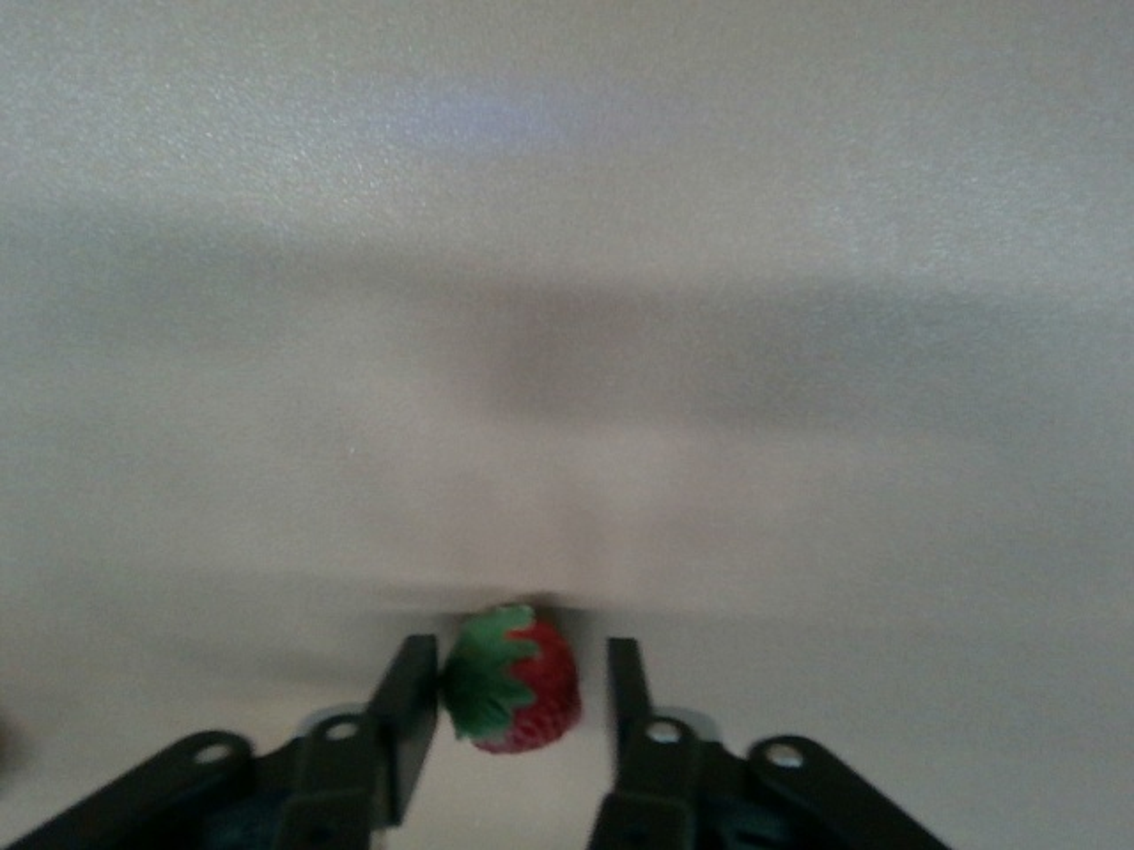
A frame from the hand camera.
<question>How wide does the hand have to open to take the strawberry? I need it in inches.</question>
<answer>1.2 inches</answer>
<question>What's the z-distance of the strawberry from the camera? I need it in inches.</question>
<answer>5.7 inches</answer>
